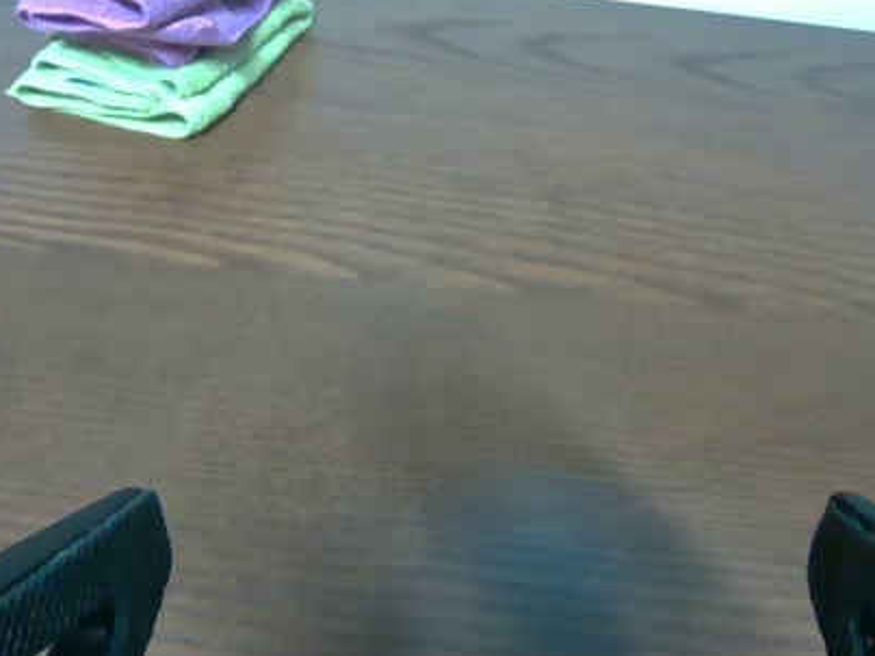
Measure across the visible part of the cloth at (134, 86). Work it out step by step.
Real span ~ 14.1 cm
Endpoints: (29, 105), (279, 60)
Apparent span = sqrt((279 - 29)**2 + (105 - 60)**2) = 254 px
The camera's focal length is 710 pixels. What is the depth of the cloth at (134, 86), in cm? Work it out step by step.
Depth = focal length * real span / apparent span = 710 * 14.1 / 254 = 39.4 cm
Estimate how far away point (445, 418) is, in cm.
27.2
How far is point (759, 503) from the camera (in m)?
0.261
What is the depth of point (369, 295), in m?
0.315
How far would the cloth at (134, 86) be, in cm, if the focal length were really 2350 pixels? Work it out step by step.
Depth = focal length * real span / apparent span = 2350 * 14.1 / 254 = 130.5 cm
